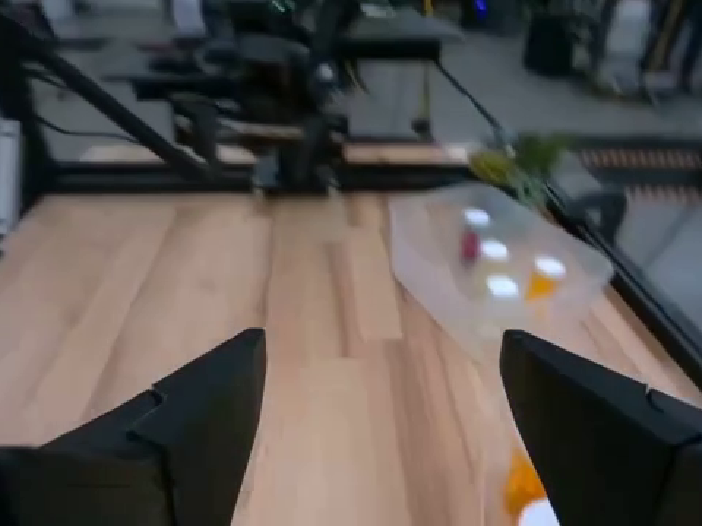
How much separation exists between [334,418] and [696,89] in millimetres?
5069

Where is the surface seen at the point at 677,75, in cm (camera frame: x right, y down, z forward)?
(286.5, -164.7, 413.4)

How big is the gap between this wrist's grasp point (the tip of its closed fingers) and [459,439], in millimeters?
294

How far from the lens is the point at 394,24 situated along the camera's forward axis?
1.14 m

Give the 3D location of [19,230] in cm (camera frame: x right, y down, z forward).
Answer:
(-41.6, -4.1, 58.5)

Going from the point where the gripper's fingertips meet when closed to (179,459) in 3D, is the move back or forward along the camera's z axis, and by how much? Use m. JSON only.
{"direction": "back", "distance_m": 0.047}

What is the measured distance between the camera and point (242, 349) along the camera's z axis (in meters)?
0.09

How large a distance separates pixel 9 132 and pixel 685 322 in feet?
2.67

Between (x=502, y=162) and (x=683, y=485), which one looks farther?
(x=502, y=162)

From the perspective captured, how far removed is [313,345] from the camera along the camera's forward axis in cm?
44.4

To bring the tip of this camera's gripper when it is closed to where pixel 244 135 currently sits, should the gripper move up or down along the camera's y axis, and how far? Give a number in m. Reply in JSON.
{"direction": "up", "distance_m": 0.153}

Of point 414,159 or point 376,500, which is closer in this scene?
point 376,500

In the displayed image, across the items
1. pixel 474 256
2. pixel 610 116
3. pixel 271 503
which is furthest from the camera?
pixel 610 116

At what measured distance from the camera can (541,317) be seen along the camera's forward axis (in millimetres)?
412

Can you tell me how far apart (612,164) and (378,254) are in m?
3.20

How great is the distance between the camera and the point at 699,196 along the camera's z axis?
2.85 meters

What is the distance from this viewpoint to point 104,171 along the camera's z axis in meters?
0.69

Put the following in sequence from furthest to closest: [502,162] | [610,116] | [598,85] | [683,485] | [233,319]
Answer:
[598,85] > [610,116] > [502,162] > [233,319] > [683,485]

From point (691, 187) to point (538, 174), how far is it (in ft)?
9.85

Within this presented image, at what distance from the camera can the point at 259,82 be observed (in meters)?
0.48

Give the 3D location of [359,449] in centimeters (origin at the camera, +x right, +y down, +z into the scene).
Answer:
(0.6, 14.1, 35.6)

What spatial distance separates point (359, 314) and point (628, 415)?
41.8cm

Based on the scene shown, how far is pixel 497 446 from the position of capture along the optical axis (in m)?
0.36

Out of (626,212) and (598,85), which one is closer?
(626,212)

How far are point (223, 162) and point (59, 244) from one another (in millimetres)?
256

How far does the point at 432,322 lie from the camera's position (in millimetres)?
478

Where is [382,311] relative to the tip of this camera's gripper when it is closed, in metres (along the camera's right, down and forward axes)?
(0.023, 0.031, 0.379)
